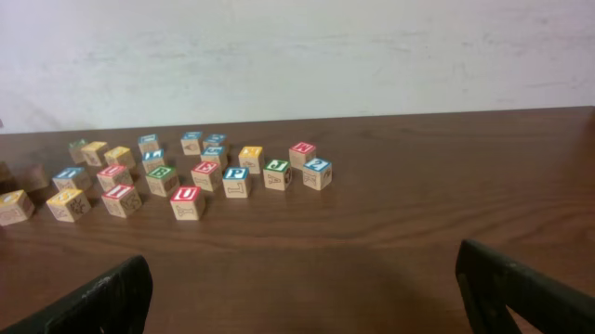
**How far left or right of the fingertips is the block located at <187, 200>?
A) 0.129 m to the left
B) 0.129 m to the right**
A) 0.129 m to the left

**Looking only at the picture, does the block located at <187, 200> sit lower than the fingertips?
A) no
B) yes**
A) no

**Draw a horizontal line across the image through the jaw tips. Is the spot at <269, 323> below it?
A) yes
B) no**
A) yes

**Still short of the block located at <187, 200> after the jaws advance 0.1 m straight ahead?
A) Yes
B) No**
A) Yes

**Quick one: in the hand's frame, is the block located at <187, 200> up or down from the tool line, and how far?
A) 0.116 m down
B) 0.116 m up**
A) 0.116 m down

